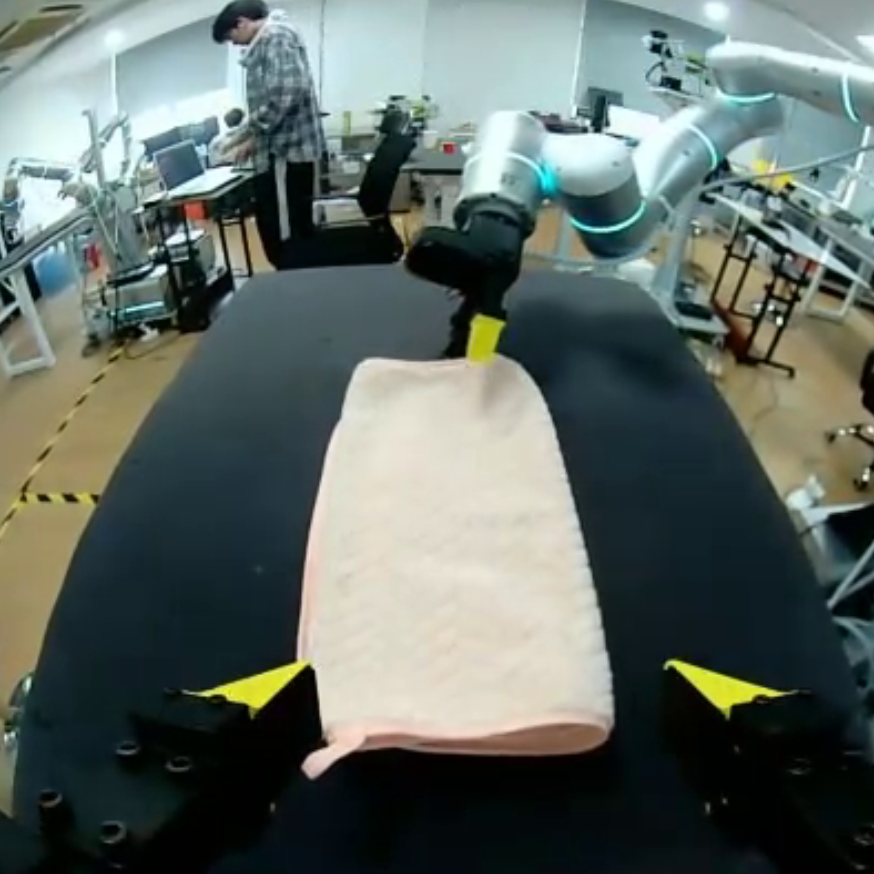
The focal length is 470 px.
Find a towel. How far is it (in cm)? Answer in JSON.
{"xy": [451, 553], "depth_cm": 30.0}
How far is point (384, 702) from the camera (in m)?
0.23
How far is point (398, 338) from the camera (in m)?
0.53
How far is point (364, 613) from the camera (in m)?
0.27
